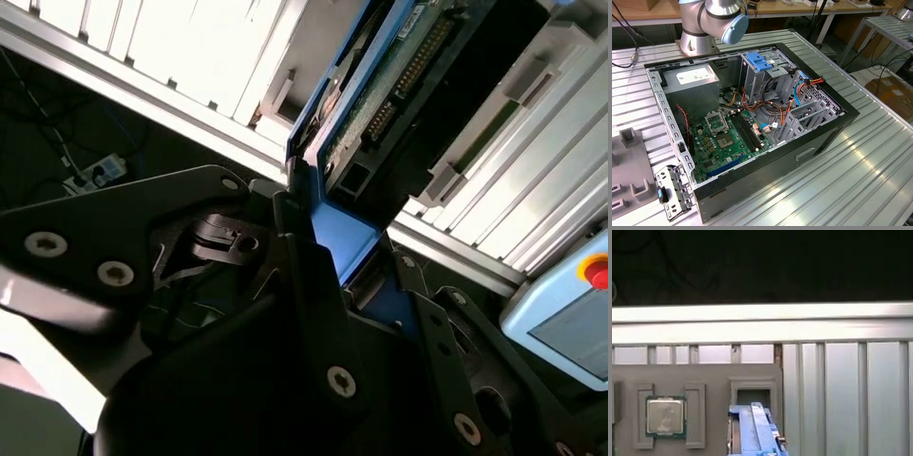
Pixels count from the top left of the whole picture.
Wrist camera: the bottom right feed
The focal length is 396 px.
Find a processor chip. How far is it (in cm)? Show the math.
Position in the image: (665, 416)
Edge pixels: (645, 417), (685, 417)
Size in pixels = 685 - 645 = 40 px
Actual size ≈ 3.6 cm
Depth = focal length × actual size / size in pixels = 396 × 3.6 / 40 = 35.6 cm
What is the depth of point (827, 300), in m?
1.221
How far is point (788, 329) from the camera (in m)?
0.375
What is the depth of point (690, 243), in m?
1.211
